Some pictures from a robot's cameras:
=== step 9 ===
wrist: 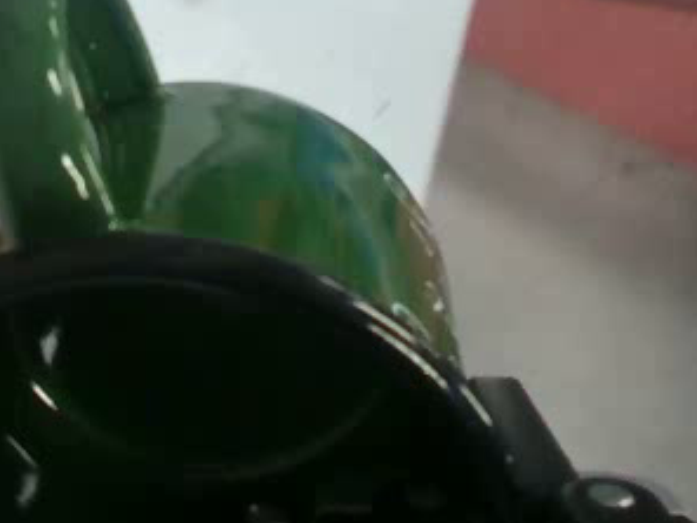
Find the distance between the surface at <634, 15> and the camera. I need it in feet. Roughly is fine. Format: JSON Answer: {"result_ft": 4}
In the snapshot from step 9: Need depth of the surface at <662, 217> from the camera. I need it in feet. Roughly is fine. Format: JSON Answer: {"result_ft": 4}
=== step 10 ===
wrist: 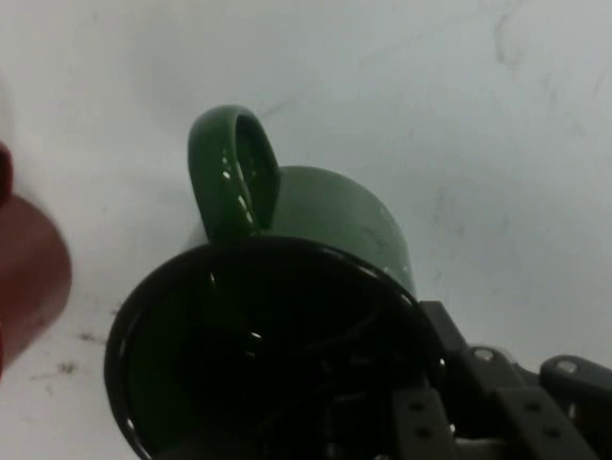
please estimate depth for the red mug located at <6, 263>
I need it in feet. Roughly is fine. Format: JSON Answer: {"result_ft": 1}
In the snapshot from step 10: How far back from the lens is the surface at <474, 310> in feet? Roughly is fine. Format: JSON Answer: {"result_ft": 1}
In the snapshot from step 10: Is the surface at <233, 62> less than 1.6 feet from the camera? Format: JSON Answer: {"result": true}
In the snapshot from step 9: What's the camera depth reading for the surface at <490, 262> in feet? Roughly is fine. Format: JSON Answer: {"result_ft": 4}
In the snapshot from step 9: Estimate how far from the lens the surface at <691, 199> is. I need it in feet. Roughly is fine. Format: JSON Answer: {"result_ft": 4}
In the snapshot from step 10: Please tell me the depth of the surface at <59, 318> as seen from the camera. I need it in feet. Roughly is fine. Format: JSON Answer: {"result_ft": 1}
